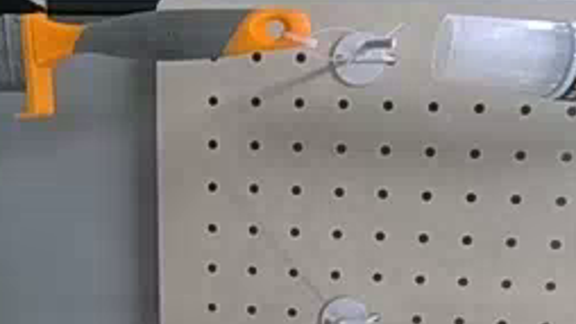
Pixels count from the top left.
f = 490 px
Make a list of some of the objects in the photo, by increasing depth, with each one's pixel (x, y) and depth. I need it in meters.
1. gray orange putty knife: [178, 35]; 0.235 m
2. white plastic hook: [359, 57]; 0.315 m

